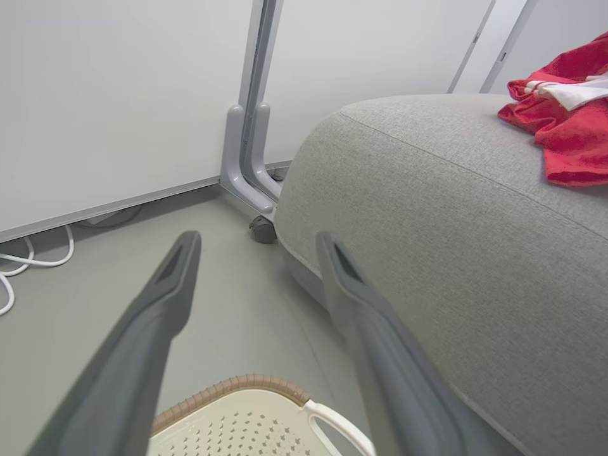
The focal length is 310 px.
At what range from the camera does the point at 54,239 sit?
0.521 meters

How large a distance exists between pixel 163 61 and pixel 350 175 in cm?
35.5

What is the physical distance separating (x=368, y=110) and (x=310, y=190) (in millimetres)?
131

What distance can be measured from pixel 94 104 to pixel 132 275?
285 mm

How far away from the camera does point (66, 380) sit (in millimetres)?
362

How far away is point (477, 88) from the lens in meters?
1.363

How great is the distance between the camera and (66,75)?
1.221 ft

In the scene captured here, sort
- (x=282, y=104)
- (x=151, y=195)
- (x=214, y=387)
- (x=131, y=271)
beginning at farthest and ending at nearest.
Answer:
(x=282, y=104) > (x=151, y=195) > (x=131, y=271) > (x=214, y=387)

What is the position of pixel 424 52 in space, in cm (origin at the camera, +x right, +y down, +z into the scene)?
(40.5, -58.8, 105.6)

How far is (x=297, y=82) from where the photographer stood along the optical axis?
0.723m

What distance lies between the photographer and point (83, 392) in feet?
0.171

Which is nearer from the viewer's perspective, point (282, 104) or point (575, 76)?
point (575, 76)

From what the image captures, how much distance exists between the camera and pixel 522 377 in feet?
1.029

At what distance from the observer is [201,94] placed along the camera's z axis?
0.550m

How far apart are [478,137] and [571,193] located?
0.106m

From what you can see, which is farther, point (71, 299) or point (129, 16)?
point (71, 299)

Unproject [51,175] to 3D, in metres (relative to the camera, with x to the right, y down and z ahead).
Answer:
(-0.386, -0.081, 0.427)

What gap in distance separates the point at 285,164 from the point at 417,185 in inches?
23.17

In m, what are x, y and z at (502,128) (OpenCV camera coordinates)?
(0.237, -0.119, 0.388)

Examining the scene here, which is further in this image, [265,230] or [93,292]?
[265,230]

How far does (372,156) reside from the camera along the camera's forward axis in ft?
1.225

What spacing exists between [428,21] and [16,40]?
3.467ft

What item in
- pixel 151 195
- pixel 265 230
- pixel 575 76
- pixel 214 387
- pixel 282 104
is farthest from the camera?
pixel 282 104
